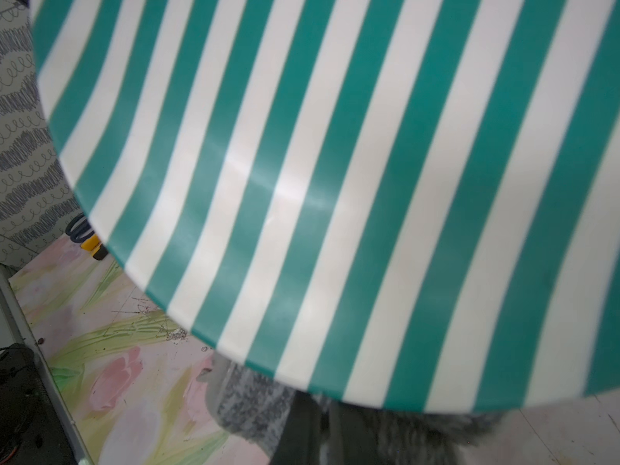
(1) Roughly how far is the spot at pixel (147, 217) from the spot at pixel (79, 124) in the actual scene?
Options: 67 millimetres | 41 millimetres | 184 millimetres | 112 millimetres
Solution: 41 millimetres
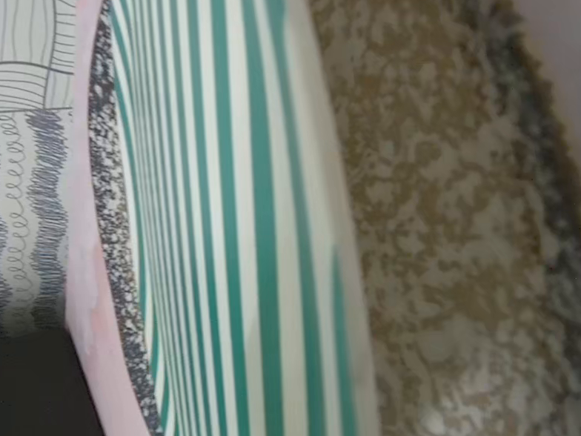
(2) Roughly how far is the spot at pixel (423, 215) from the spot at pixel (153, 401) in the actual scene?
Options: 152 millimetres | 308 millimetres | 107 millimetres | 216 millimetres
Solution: 216 millimetres
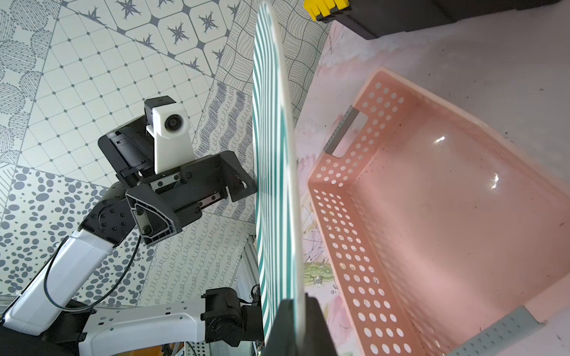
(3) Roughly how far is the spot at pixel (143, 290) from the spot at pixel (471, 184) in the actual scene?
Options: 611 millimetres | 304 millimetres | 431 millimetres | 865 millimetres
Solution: 865 millimetres
